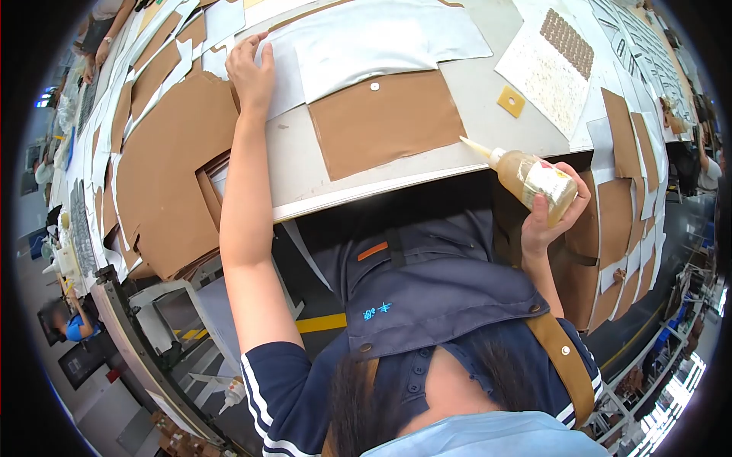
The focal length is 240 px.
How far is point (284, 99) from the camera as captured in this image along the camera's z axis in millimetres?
299

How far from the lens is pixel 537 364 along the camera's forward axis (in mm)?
161

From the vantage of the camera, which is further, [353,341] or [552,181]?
[353,341]

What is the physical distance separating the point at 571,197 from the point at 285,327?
0.369 metres

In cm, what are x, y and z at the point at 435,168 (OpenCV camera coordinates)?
(8.0, -8.2, 31.1)

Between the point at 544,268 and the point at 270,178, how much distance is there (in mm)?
444

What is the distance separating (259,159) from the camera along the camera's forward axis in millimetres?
285

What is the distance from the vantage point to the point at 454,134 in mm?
303

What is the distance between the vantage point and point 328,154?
0.313m

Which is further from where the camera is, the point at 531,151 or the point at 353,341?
the point at 531,151

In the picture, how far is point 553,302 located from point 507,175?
0.852ft

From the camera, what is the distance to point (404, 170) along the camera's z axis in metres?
0.312

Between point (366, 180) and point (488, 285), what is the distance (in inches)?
8.50

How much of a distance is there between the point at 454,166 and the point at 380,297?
206 millimetres

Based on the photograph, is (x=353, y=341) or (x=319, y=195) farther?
(x=319, y=195)

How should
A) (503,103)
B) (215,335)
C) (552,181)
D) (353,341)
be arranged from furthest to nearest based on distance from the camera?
(215,335) → (503,103) → (353,341) → (552,181)

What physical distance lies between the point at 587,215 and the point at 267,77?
0.661 metres

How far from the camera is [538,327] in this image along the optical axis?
0.656ft

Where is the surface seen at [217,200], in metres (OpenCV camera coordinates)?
(-0.257, -0.043, 0.310)

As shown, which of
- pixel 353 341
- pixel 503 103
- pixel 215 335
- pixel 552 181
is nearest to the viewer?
pixel 552 181

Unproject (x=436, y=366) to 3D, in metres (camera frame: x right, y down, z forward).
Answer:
(0.062, 0.149, 0.212)

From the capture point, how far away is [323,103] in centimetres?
30.1

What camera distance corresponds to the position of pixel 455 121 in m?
0.299
